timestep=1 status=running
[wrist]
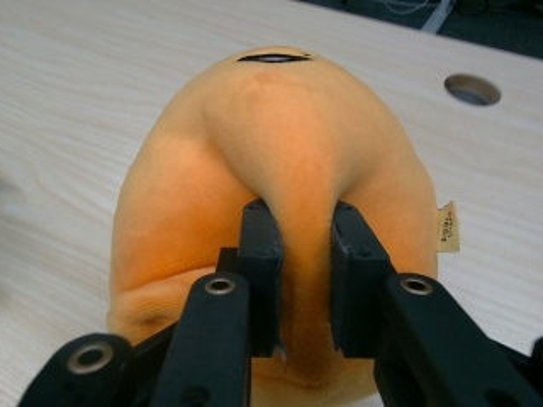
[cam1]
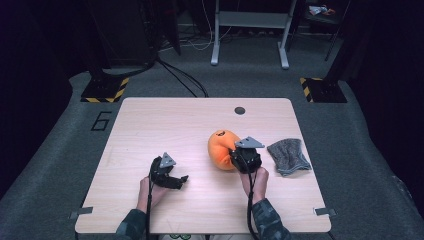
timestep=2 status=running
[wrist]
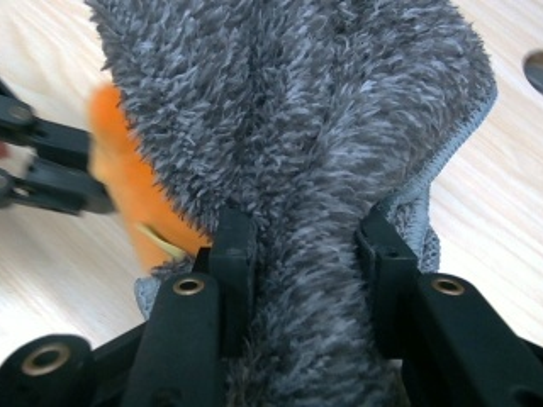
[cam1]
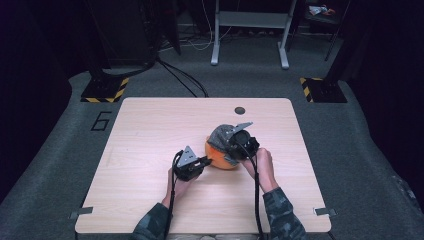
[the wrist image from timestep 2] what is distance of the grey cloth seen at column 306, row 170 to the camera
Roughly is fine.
4 inches

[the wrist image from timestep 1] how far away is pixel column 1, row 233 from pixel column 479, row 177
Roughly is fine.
13 inches

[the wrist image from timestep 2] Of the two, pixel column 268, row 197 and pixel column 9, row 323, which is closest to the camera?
Pixel column 268, row 197

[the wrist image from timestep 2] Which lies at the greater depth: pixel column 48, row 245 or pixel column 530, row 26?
Pixel column 530, row 26

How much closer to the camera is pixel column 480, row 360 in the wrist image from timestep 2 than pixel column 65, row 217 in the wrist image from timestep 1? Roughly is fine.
7 inches

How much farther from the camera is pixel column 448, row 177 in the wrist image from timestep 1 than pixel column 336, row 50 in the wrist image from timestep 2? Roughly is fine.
7 inches

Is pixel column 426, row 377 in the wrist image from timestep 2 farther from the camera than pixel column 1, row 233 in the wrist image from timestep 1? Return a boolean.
False

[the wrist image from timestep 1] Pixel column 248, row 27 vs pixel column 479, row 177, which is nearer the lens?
Pixel column 479, row 177

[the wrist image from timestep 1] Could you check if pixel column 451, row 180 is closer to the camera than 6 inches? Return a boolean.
False

